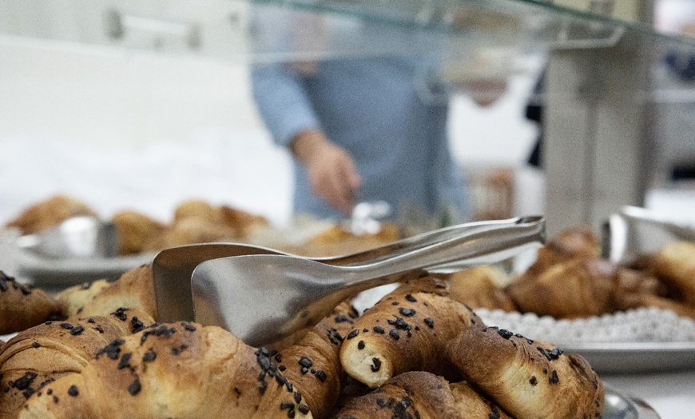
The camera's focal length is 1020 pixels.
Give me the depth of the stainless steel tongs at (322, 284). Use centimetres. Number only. 54.6
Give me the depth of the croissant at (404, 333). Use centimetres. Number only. 53.4
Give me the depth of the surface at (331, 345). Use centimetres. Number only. 54.2
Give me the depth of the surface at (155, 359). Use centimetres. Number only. 46.4
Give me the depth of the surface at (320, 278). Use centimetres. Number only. 54.6
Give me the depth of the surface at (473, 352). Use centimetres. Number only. 52.0
